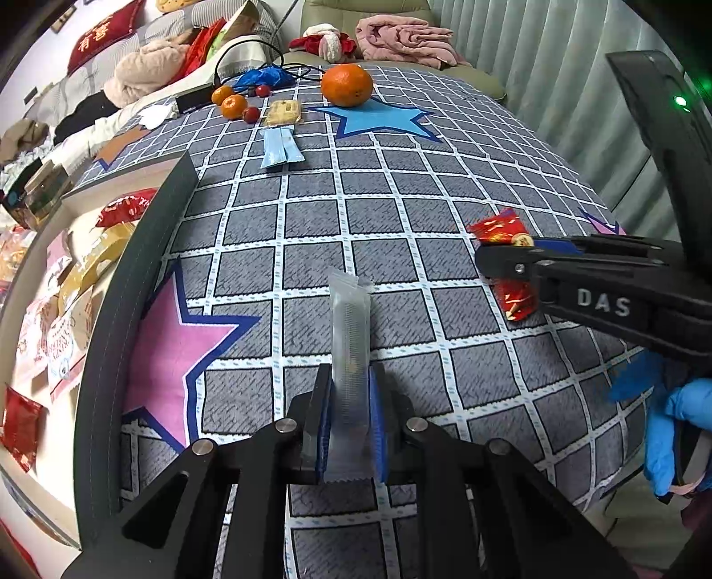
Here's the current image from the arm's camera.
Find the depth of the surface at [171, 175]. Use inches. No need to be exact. 6
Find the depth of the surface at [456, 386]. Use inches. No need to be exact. 5
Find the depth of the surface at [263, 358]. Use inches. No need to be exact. 5
